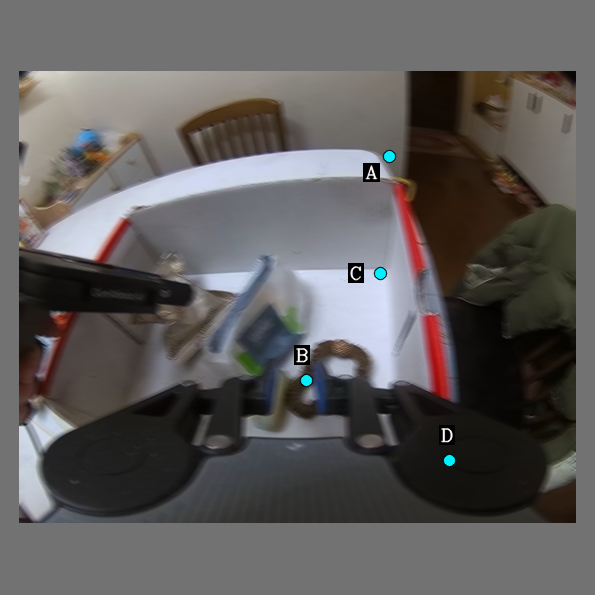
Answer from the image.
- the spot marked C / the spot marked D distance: 24 centimetres
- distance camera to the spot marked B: 21 centimetres
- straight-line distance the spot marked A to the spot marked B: 125 centimetres
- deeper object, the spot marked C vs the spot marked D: The spot marked C
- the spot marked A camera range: 107 centimetres
